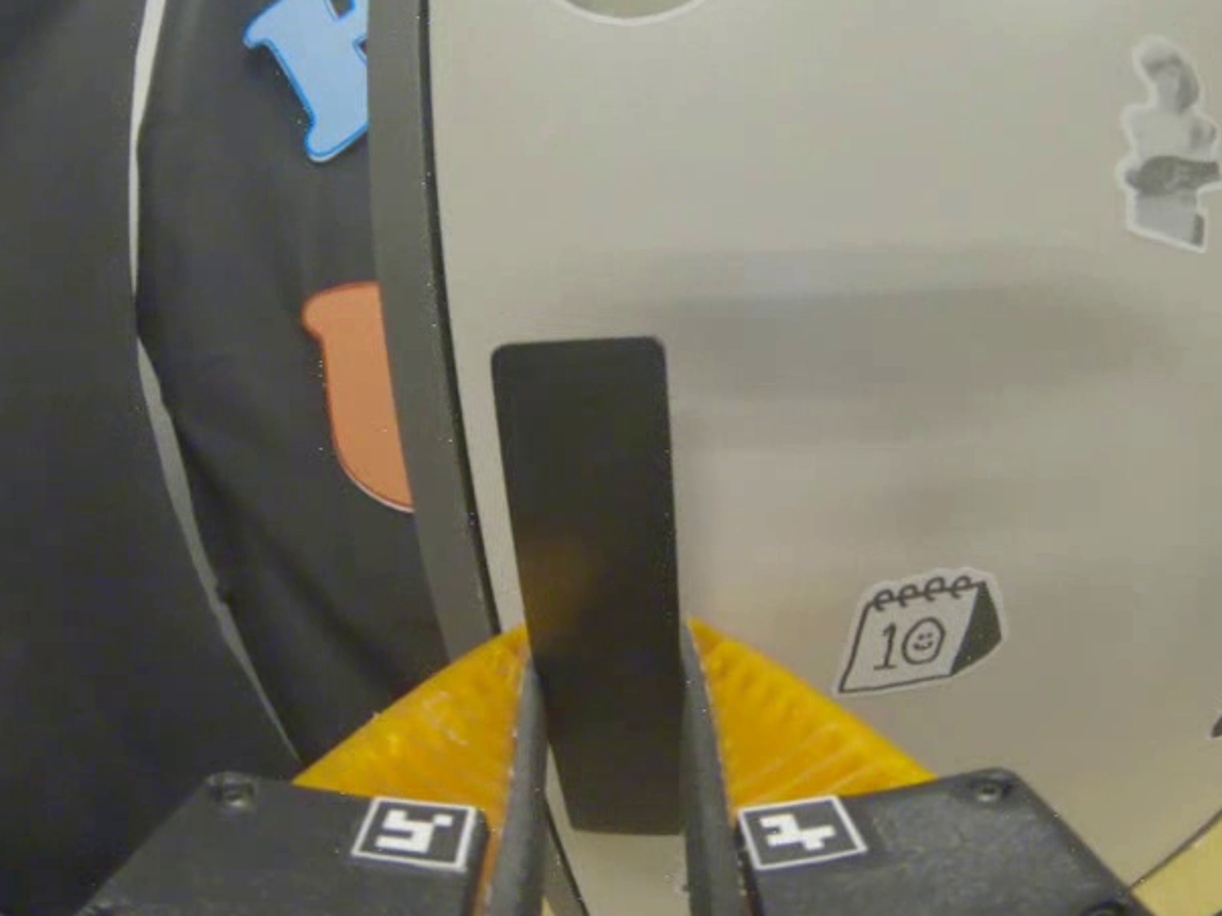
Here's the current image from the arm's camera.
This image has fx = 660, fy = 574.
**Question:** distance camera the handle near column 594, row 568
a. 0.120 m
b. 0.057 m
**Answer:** a

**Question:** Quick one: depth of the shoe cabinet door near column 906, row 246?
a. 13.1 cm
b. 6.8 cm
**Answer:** a

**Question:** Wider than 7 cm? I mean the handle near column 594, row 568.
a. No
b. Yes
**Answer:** a

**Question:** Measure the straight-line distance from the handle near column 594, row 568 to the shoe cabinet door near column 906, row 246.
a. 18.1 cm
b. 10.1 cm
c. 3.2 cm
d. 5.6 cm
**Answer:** b

